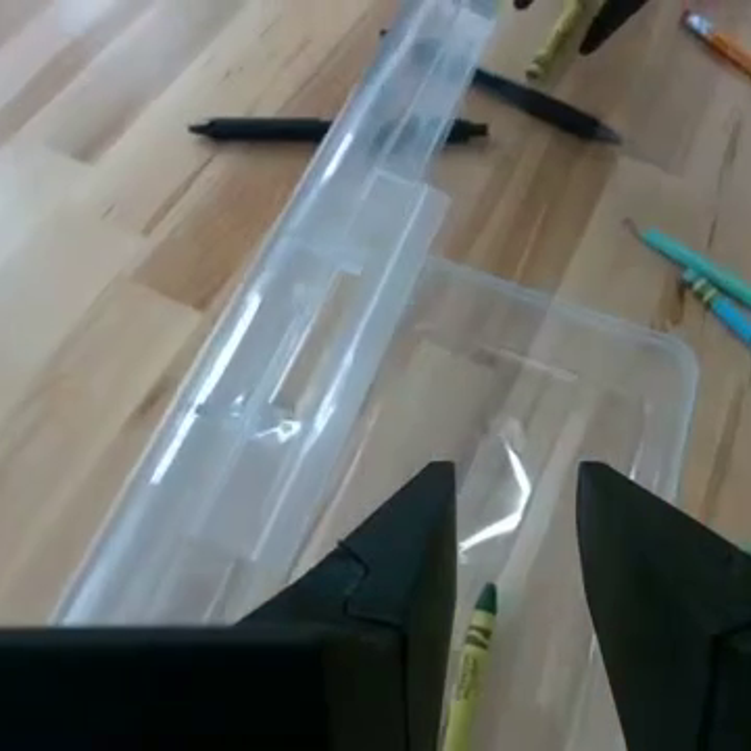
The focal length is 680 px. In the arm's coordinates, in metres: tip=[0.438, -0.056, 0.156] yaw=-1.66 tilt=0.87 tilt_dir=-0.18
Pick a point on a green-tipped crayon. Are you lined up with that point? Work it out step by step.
Green-tipped crayon: at (468, 651)
Where the gripper would land if it went straight down: (447, 643)
Error right in the image: about 0.007 m
Error up in the image: about -0.002 m
Image right, in the arm's axes = (cos(yaw), sin(yaw)) = (cos(-1.66), sin(-1.66)) = (-0.089, -0.996)
Image up, in the arm's axes = (-sin(yaw), cos(yaw)) = (0.996, -0.089)
Move = error right * image right + error up * image up = 0.007 * (-0.089, -0.996) + (-0.002) * (0.996, -0.089) = (-0.003, -0.007) m
New position = tip + move = (0.438, -0.056) + (-0.003, -0.007) = (0.435, -0.063) m
Distance to move = sqrt((-0.003)^2 + (-0.007)^2) = 0.008 m
Lined up (within 0.02 m)? 0.008 < 0.02, so yes
